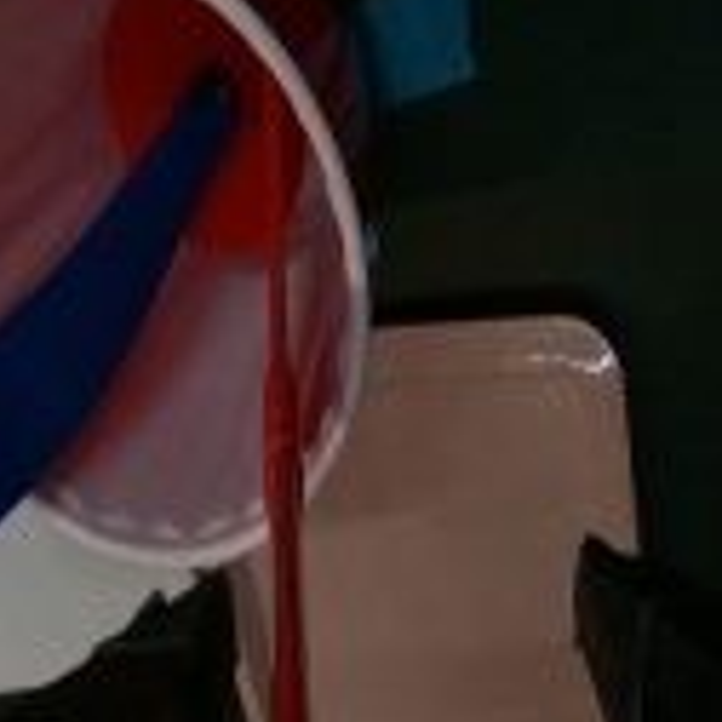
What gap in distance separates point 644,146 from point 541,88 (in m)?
0.031

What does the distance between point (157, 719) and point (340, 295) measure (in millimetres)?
87

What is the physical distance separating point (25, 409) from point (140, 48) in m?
0.080

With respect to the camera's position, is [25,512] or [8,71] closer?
[8,71]

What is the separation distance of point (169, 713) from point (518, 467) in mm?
202

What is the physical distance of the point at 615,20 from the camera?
244 mm

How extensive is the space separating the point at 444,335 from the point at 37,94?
128 mm

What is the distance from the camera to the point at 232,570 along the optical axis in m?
0.323

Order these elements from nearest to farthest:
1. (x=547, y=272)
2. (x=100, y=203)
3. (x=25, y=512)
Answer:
(x=100, y=203) → (x=547, y=272) → (x=25, y=512)

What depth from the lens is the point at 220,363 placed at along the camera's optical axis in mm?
233

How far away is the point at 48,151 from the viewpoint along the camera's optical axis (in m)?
0.217

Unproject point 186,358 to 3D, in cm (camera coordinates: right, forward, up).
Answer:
(-4.5, 23.2, 0.0)

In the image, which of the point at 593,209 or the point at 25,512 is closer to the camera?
the point at 593,209

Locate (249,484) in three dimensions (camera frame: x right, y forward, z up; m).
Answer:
(-0.026, 0.207, -0.022)

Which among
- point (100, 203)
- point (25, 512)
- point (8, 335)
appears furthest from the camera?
point (25, 512)

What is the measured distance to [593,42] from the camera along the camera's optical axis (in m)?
0.247

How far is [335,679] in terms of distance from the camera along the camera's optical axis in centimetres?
33.7

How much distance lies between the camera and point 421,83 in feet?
0.850

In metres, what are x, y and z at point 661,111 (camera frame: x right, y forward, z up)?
(0.082, 0.250, 0.050)

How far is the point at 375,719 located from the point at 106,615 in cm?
10.9

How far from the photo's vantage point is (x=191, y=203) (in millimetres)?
230

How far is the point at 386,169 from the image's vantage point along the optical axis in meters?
0.270

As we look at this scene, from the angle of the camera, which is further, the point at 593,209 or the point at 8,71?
the point at 593,209
